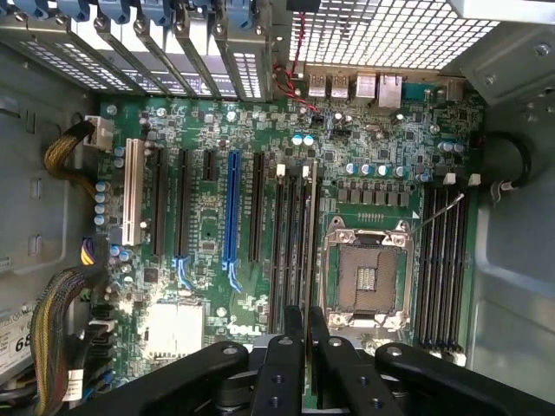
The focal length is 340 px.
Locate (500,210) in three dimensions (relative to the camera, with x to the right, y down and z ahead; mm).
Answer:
(176, -1, 265)

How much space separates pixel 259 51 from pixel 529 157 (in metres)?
0.197

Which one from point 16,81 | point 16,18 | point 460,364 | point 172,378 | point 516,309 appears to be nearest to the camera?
point 172,378

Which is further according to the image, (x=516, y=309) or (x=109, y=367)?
(x=109, y=367)

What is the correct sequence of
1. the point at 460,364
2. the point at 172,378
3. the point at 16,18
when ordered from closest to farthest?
the point at 172,378, the point at 16,18, the point at 460,364

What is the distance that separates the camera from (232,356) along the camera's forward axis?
0.316ft

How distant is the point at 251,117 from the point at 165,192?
95 mm

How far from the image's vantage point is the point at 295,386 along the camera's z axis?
0.082 metres

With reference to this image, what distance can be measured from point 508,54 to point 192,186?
0.234 meters

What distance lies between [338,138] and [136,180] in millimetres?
168

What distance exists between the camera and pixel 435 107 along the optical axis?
0.283 m

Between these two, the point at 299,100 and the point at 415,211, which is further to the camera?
the point at 415,211

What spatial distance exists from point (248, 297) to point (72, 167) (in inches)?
6.89

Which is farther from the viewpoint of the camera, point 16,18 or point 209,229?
point 209,229

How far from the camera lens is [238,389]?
0.095m

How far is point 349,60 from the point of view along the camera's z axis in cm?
23.8

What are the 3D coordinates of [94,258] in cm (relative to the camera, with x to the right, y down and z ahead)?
(-13.3, 3.4, 24.9)

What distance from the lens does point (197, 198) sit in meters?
0.287

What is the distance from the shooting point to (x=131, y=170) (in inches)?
10.68

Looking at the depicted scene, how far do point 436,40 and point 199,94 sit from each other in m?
0.175

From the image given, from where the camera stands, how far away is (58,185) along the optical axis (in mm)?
248

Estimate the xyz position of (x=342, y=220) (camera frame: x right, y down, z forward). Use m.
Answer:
(0.055, 0.007, 0.287)

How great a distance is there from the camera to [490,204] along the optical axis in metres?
0.278
